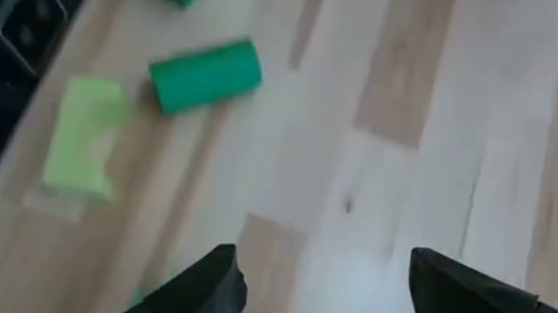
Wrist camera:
How broad is the green bar seen at (x=203, y=77)? Answer in cm. Digits only. -> 2.9
How far does the camera sit from the green bar seen at (x=203, y=77)? Answer in cm. Digits only. -> 24.9
Check the length of the green bar seen at (x=203, y=77). Answer in cm. Digits only. -> 6.0
